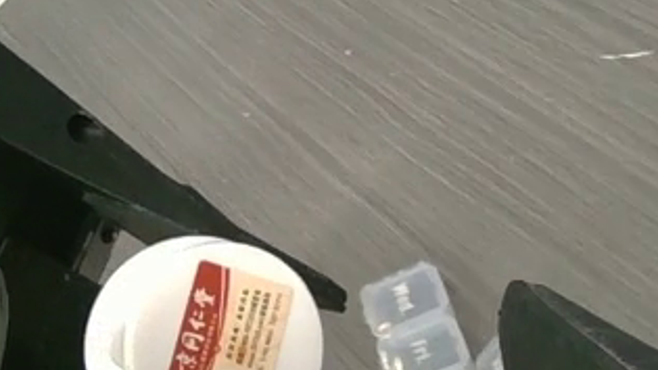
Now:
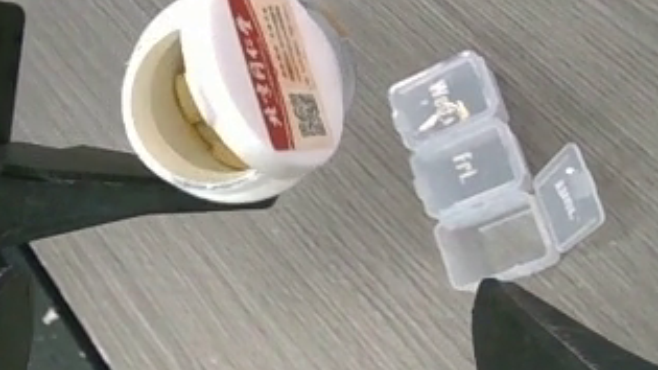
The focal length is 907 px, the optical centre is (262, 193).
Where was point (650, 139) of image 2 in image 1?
hidden
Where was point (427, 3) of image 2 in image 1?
[391, 226]
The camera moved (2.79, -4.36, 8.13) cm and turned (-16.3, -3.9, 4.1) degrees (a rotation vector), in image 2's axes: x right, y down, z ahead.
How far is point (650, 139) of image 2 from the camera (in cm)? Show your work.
In image 1: hidden, so can't triangulate
Depth ≈ 32.9 cm
